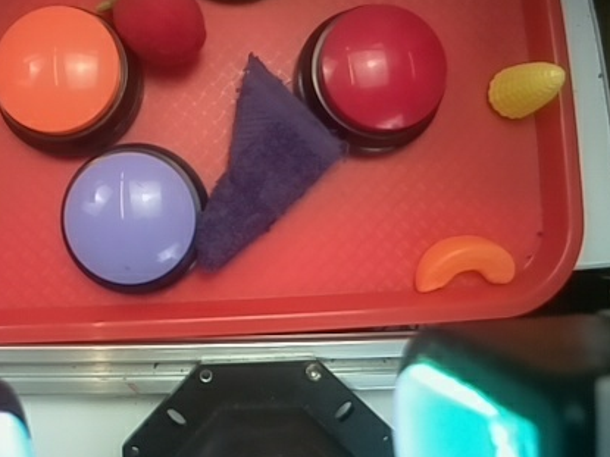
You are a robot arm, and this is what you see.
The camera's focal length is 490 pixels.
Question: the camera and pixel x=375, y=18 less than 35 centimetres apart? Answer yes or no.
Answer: Yes

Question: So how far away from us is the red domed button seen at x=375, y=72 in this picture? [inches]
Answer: Around 10.7 inches

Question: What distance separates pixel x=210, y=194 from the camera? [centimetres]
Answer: Around 28.2 centimetres

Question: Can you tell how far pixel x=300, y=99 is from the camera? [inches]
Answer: Around 11.3 inches

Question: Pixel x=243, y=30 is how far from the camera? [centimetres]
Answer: Around 29.3 centimetres

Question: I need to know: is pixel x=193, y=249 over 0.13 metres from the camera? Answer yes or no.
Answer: Yes

